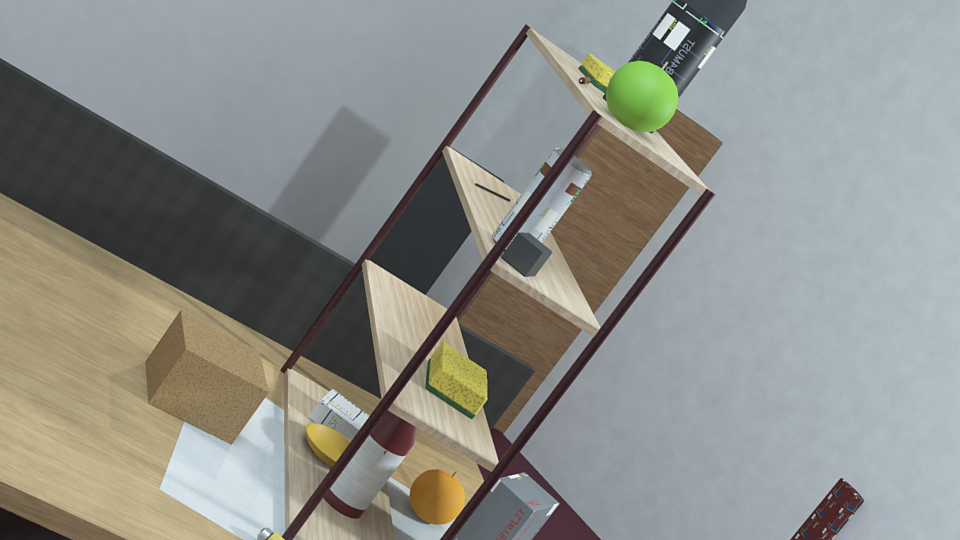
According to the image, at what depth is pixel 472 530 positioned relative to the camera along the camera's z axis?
6.466 ft

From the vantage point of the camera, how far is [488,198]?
2065 millimetres

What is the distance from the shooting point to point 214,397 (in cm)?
193.4

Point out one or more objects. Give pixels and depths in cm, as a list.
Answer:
- block [526, 254]: 178.0 cm
- box [205, 378]: 192.1 cm

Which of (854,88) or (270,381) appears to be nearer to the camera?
(270,381)

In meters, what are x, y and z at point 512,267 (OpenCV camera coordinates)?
(0.037, -0.003, 1.788)

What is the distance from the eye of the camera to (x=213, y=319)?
7.563 ft

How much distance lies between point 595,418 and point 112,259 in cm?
317.8

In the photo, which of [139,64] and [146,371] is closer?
[146,371]

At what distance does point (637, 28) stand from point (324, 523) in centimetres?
384.0

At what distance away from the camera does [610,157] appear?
5131 mm

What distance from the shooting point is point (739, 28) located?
17.246 feet

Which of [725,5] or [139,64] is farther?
[139,64]

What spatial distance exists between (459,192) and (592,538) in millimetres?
3260

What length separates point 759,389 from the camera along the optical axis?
4932mm

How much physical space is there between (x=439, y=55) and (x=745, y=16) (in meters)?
1.06

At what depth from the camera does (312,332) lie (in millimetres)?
2279

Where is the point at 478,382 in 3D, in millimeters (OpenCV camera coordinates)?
(-1, 139, 1951)
